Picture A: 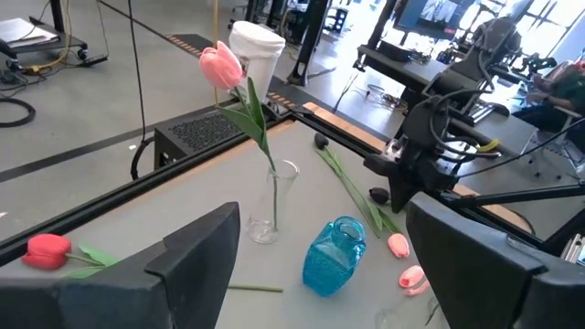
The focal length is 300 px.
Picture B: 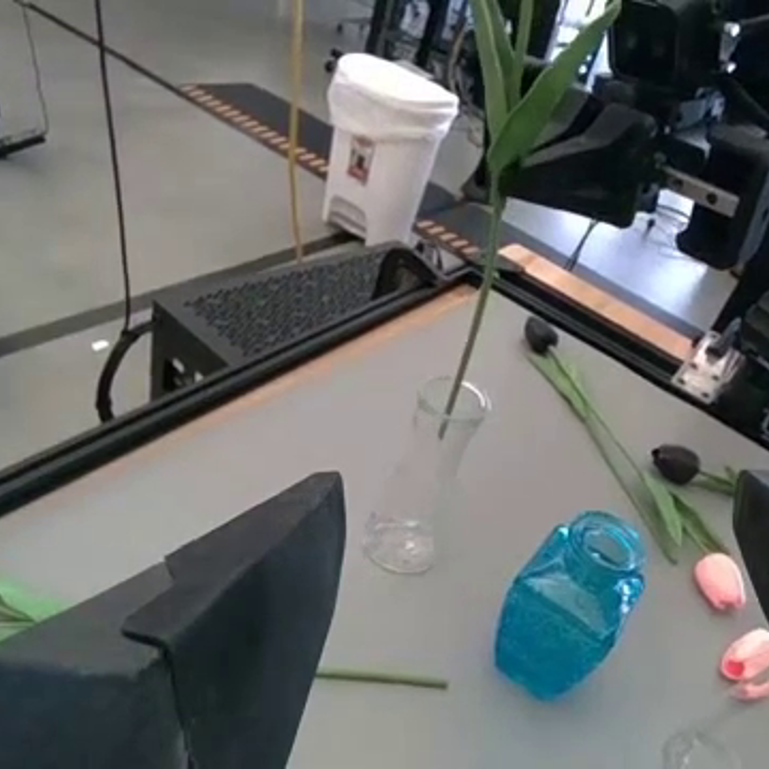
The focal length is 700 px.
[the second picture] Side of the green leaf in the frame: right.
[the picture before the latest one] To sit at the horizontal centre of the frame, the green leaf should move right.
